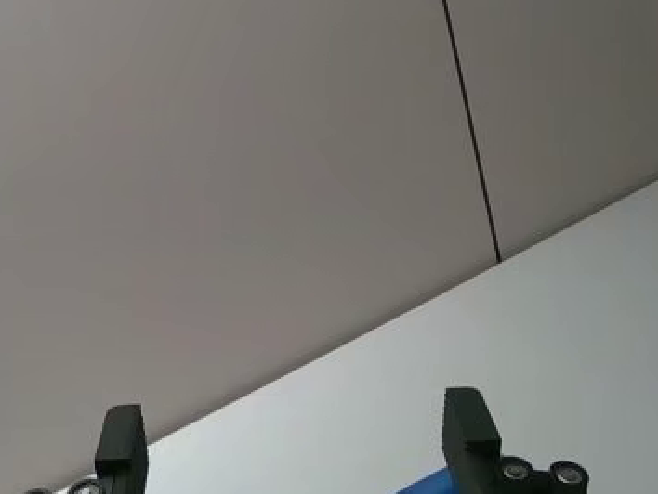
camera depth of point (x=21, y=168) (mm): 481
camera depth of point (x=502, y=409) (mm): 528
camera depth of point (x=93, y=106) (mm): 494
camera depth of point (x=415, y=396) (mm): 561
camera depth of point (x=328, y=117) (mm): 584
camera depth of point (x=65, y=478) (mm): 559
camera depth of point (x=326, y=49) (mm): 567
